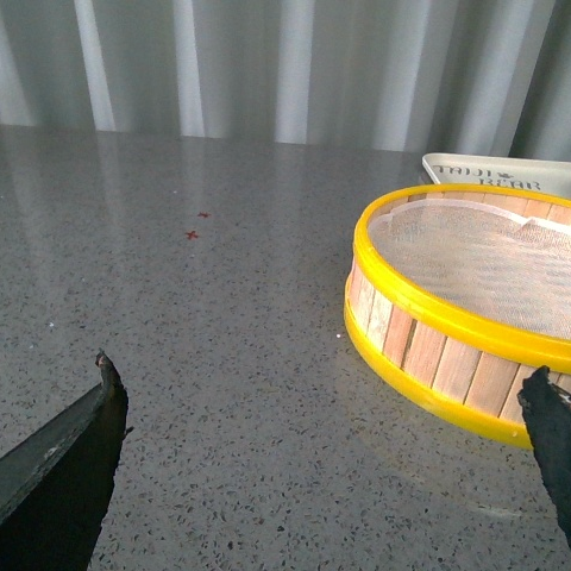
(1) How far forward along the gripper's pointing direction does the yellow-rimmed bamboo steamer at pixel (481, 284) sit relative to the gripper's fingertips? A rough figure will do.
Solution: The yellow-rimmed bamboo steamer at pixel (481, 284): 21 cm.
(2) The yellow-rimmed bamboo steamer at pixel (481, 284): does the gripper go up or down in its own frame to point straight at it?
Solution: It's down in the gripper's frame.
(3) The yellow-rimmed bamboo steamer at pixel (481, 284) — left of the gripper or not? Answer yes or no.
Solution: No.
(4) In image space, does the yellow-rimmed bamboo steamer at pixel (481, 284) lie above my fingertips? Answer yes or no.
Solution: Yes.
